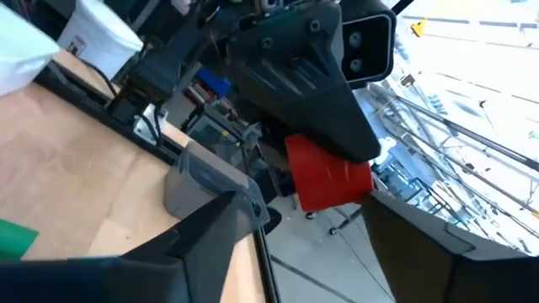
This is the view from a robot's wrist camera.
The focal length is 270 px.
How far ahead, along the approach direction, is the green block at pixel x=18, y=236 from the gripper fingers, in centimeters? 10.8 cm
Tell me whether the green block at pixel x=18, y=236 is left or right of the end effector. Left
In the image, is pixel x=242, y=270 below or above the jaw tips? Below
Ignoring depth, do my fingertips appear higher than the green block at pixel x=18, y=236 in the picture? Yes
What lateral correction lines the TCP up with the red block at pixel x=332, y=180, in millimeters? Right 13 mm
